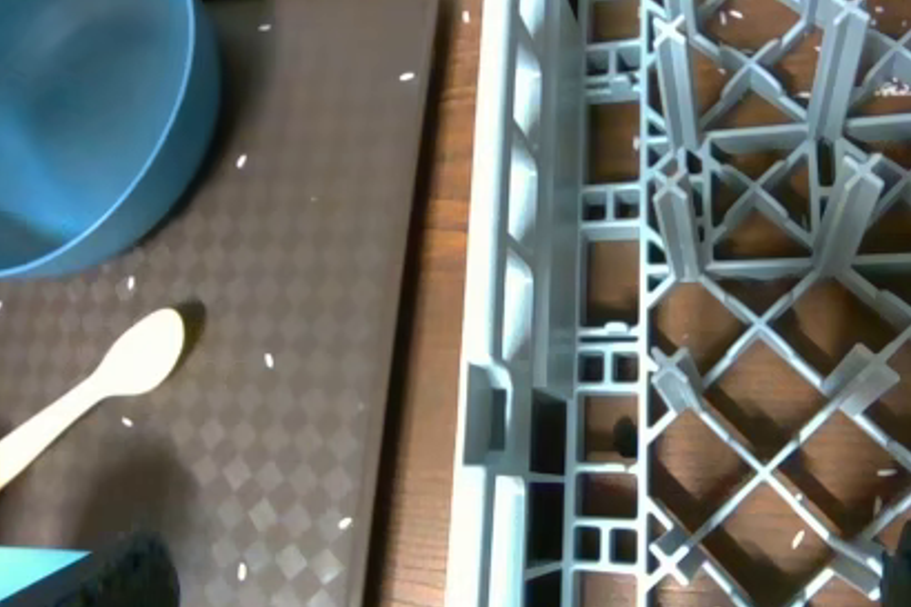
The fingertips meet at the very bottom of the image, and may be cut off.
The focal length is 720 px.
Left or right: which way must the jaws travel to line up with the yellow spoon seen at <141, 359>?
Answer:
left
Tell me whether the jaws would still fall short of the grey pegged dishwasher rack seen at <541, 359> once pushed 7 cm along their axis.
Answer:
Yep.
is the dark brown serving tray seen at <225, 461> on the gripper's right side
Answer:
Nope.
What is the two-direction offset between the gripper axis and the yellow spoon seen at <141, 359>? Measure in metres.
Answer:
You'd move 0.190 m left and 0.094 m down.
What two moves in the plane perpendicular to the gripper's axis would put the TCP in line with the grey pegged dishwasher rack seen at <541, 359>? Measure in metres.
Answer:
It's 0.007 m right and 0.046 m down.
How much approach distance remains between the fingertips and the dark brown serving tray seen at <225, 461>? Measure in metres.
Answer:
0.209 m ahead.
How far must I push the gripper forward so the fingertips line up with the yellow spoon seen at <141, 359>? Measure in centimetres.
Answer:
Approx. 24.7 cm.
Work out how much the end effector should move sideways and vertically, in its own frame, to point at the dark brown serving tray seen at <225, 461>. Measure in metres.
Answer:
Move 0.139 m left and 0.129 m down.
